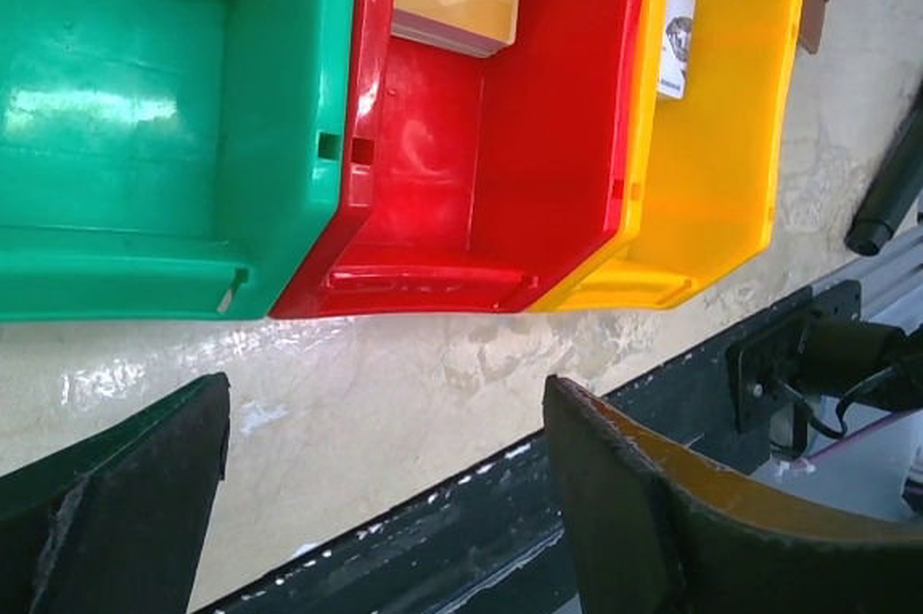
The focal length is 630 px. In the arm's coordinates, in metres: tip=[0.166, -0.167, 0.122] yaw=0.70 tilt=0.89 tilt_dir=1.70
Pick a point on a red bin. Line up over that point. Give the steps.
Red bin: at (484, 164)
Going straight down, the gripper lands at: (267, 329)
Gap right in the picture ~ 0.113 m
Gap up in the picture ~ 0.060 m
Picture right, in the arm's axes = (cos(yaw), sin(yaw)) = (cos(0.70), sin(0.70)) = (0.765, 0.644)
Picture up, in the arm's axes = (-sin(yaw), cos(yaw)) = (-0.644, 0.765)
Move = gap right * picture right + gap up * picture up = 0.113 * (0.765, 0.644) + 0.060 * (-0.644, 0.765) = (0.048, 0.119) m
Target = tip + move = (0.166, -0.167) + (0.048, 0.119) = (0.214, -0.048) m
Distance to move = sqrt(0.048**2 + 0.119**2) = 0.128 m
Lined up to begin with (within 0.02 m)? 0.128 >= 0.02, so no
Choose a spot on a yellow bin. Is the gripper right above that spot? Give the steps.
Yellow bin: at (703, 156)
Going straight down, the gripper lands at: (267, 329)
Gap right in the picture ~ 0.233 m
Gap up in the picture ~ 0.068 m
Picture right, in the arm's axes = (cos(yaw), sin(yaw)) = (cos(0.70), sin(0.70)) = (0.765, 0.644)
Picture up, in the arm's axes = (-sin(yaw), cos(yaw)) = (-0.644, 0.765)
Move = gap right * picture right + gap up * picture up = 0.233 * (0.765, 0.644) + 0.068 * (-0.644, 0.765) = (0.134, 0.202) m
Target = tip + move = (0.166, -0.167) + (0.134, 0.202) = (0.300, 0.035) m
Distance to move = sqrt(0.134**2 + 0.202**2) = 0.242 m
Lined up (within 0.02 m)? 0.242 >= 0.02, so no
